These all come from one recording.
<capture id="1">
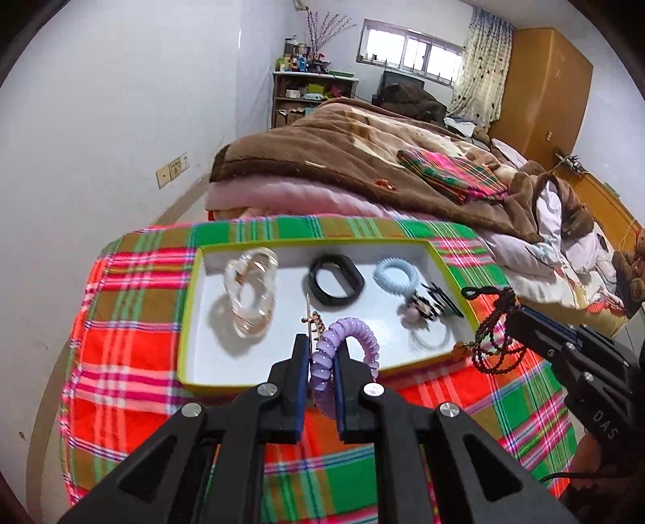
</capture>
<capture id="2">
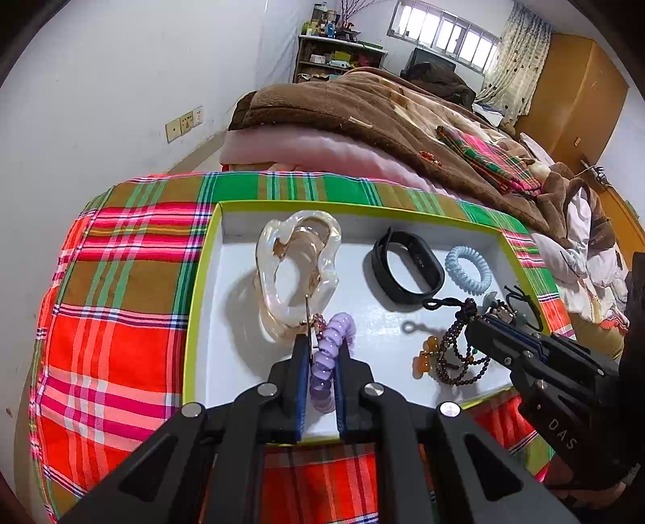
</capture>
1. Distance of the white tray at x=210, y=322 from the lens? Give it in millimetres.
143 mm
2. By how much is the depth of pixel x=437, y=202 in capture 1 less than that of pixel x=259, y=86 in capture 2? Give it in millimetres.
740 mm
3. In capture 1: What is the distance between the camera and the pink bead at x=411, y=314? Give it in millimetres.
238 mm
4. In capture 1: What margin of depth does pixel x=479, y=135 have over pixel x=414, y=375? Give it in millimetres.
1504 mm
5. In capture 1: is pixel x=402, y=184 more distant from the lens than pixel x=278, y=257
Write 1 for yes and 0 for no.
1
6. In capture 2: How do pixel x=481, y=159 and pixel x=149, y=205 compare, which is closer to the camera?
pixel x=149, y=205
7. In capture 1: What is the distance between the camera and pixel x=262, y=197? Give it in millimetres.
448 mm
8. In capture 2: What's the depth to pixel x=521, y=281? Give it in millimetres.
187 mm
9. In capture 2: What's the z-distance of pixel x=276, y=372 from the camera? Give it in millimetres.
91 mm
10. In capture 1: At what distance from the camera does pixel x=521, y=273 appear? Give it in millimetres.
498 mm
